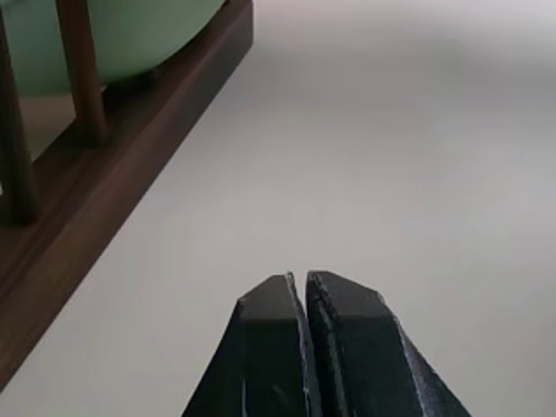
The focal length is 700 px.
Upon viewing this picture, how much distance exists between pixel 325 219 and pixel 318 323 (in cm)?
9.9

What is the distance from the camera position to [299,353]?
7.3cm

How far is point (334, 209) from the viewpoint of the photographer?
0.182 metres

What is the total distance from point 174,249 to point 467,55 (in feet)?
0.489

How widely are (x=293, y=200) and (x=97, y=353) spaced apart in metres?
0.068

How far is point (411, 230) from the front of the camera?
0.176 meters

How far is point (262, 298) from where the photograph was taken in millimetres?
88

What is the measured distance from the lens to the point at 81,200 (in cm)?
15.1

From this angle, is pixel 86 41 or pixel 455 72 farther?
pixel 455 72

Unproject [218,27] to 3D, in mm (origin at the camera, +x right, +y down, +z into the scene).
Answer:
(-20, -60, 231)

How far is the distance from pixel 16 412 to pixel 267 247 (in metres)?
0.069

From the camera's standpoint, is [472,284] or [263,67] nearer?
[472,284]

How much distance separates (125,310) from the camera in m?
0.149

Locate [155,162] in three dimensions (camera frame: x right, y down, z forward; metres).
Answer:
(-0.033, -0.012, 0.182)

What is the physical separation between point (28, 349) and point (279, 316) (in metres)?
0.077

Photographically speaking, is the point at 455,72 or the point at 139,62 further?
the point at 455,72

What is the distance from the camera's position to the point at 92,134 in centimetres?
16.2

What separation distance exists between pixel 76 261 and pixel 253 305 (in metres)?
0.077

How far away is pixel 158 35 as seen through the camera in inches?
6.91

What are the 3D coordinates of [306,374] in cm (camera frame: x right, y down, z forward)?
(0.3, 1.7, 7.0)

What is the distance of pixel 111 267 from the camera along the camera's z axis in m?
0.159
